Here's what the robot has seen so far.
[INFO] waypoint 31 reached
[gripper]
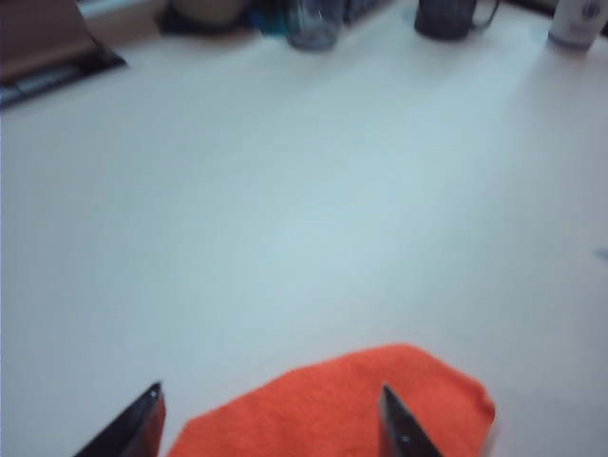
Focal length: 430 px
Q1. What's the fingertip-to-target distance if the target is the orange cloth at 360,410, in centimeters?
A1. 16.3 centimetres

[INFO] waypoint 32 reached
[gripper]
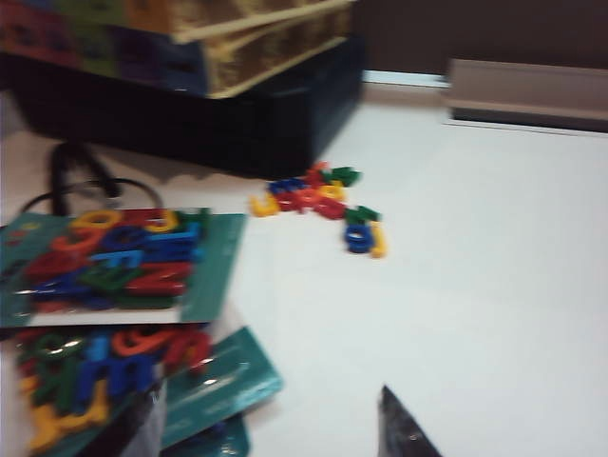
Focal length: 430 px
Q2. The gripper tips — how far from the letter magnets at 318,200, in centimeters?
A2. 30.1 centimetres

